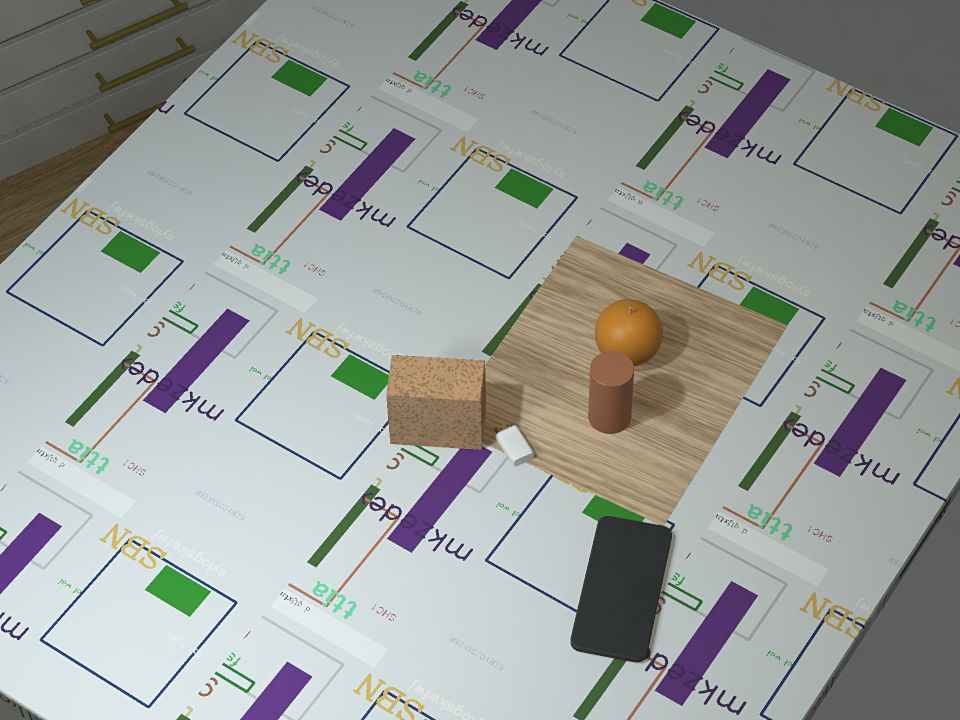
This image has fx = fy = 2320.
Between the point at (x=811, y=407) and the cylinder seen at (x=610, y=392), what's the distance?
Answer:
0.23 metres
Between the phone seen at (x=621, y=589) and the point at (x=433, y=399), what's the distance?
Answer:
0.27 metres
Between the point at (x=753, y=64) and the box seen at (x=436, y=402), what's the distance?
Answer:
0.65 metres
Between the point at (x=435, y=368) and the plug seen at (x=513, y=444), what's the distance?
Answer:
0.12 metres
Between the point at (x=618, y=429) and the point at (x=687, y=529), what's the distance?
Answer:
0.14 metres
